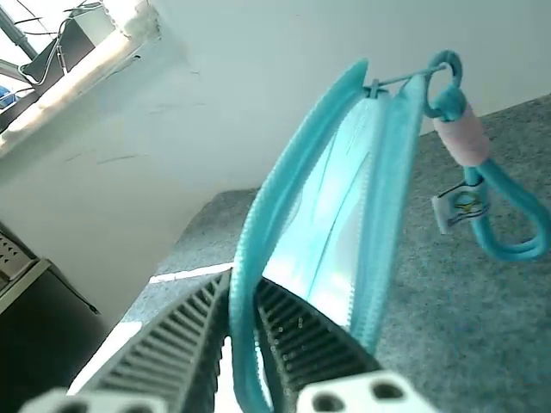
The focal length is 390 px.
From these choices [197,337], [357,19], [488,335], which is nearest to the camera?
[197,337]

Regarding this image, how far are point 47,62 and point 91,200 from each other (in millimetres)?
241

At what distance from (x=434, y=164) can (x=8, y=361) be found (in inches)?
36.93

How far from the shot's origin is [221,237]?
0.479 m

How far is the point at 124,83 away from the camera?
53.3cm

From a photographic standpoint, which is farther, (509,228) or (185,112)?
(185,112)

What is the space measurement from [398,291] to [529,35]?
259 mm

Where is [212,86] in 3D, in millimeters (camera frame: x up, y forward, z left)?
(152, 486, 78)

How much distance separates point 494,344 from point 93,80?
0.537 m

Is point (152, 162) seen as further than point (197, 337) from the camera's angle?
Yes

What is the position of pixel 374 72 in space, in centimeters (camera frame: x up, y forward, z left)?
(14.2, 40.7, -10.4)

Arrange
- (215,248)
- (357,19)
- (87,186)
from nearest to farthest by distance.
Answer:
1. (357,19)
2. (215,248)
3. (87,186)

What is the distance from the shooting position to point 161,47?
47.9cm

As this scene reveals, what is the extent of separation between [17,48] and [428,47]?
745 millimetres

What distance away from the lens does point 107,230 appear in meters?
0.757

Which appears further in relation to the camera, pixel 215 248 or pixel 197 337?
pixel 215 248

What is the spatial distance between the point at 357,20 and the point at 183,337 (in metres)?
0.375

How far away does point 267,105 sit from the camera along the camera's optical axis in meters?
0.474

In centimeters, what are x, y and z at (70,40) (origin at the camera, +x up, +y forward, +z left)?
(23.7, 54.9, 28.8)

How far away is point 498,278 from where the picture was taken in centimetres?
24.8

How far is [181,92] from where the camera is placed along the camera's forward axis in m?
0.508

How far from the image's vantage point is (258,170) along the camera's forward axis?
53.9 centimetres

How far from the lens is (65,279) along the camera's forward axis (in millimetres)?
938
